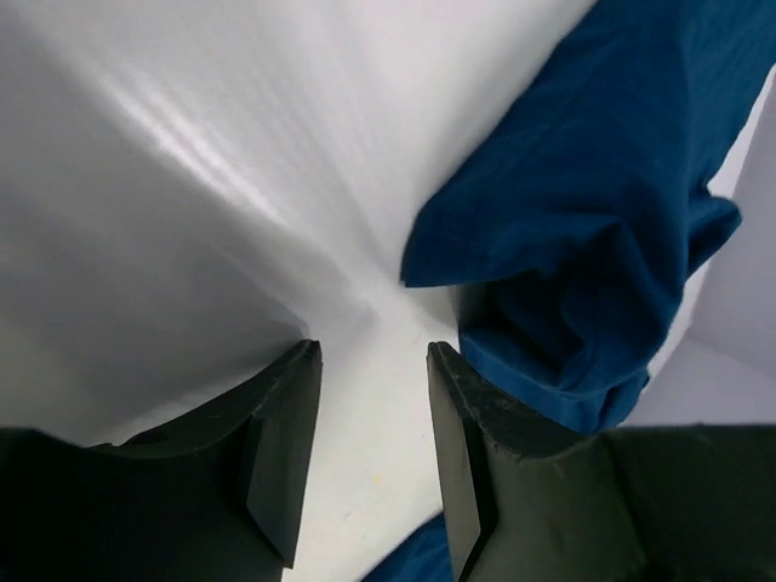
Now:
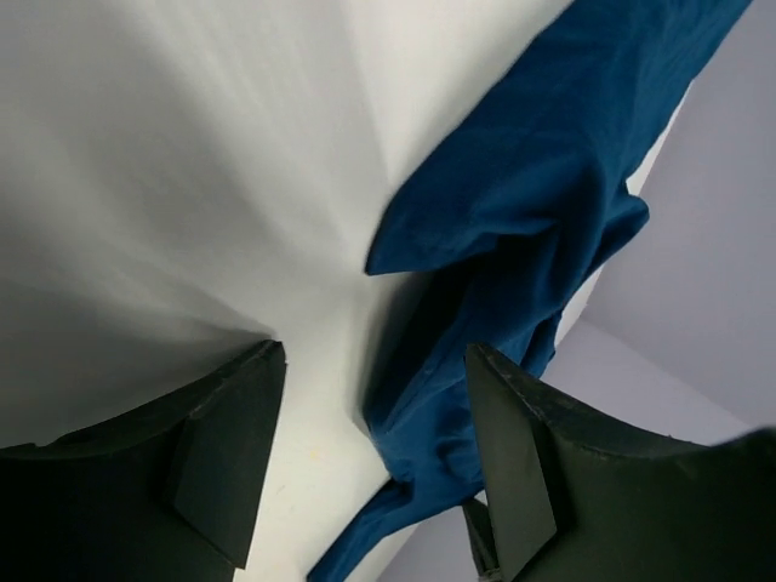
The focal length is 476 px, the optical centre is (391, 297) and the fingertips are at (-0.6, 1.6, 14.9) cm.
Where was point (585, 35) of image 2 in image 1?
[608, 26]
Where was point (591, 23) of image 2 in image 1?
[613, 12]
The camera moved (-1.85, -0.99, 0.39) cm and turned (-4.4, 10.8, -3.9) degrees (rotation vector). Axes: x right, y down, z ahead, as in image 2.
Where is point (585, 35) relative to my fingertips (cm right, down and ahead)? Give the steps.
In image 1: (608, 26)
Lens distortion: small
Without the rotation = (608, 26) rotated by (4.4, -10.8, 3.9) degrees = (532, 9)
Shift in x = 532 - 585 = -53 px
Pixels from centre = 532 - 391 = 141 px
Depth = (focal length * move right - pixels from centre * move ahead) / shift = (476 * (-1.85) - 141 * 0.39) / (-53) = (-880.6 - 54.99) / (-53) = -935.59 / (-53) = 17.7 cm
Right of the camera ~ 7.3 cm
Down from the camera ~ -9.9 cm
From the fingertips = (right, down, depth) - fingertips = (7.3, -9.9, 17.7) - (-0.6, 1.6, 14.9) = (7.9, -11.5, 2.8) cm
Would the fingertips close on that exact spot? no
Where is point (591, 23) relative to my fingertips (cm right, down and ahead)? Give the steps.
In image 1: (613, 12)
Lens distortion: small
Without the rotation = (613, 12) rotated by (4.4, -10.8, 3.9) degrees = (538, -5)
Shift in x = 538 - 591 = -53 px
Pixels from centre = 538 - 391 = 147 px
Depth = (focal length * move right - pixels from centre * move ahead) / shift = (476 * (-1.85) - 147 * 0.39) / (-53) = (-880.6 - 57.33) / (-53) = -937.93 / (-53) = 17.7 cm
Right of the camera = (x - centre x) * depth / focal length = (591 - 391) * 17.7 / 476 = 7.4 cm
Down from the camera = (y - centre y) * depth / focal length = (23 - 297) * 17.7 / 476 = -10.2 cm
From the fingertips = (right, down, depth) - fingertips = (7.4, -10.2, 17.7) - (-0.6, 1.6, 14.9) = (8.0, -11.8, 2.8) cm
Would the fingertips close on that exact spot? no
